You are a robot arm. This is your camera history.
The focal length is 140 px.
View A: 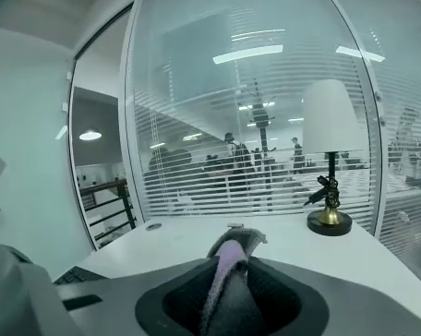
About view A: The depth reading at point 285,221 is 0.381 metres.
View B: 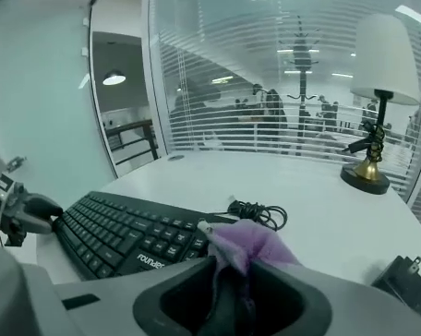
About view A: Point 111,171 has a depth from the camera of 3.520 metres.
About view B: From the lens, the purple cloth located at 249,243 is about 0.093 metres away.
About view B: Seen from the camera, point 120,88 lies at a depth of 3.203 metres.
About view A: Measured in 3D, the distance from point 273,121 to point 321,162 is 0.222 metres.
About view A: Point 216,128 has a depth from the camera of 0.532 metres.
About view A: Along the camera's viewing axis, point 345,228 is 0.227 metres out.
